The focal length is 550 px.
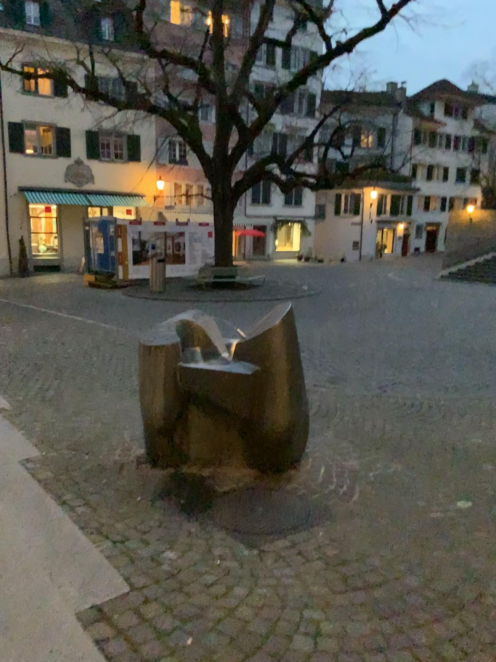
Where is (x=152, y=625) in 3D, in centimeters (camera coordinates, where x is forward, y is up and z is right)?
(209, -115, -36)

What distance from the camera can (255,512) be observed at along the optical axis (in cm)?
327

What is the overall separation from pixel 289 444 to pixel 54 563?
1728mm

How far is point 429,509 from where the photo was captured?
3357mm

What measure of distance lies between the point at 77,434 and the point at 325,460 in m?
1.98

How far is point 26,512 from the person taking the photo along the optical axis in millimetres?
2906

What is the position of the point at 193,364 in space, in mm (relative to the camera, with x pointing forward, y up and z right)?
(3725, -278, -361)

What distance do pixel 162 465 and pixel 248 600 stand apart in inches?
66.0

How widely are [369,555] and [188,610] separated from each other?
1.00 metres

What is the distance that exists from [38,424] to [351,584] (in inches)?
119

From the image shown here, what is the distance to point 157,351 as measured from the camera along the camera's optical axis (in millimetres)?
3797

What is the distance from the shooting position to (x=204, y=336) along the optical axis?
419 centimetres

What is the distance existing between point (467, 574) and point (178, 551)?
1.39m

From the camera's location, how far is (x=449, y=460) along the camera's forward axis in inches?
166

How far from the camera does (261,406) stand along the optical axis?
3.67 meters

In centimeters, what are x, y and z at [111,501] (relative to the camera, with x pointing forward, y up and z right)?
(322, -105, -80)

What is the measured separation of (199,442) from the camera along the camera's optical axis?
385 cm

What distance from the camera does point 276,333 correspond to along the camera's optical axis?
3.71 metres
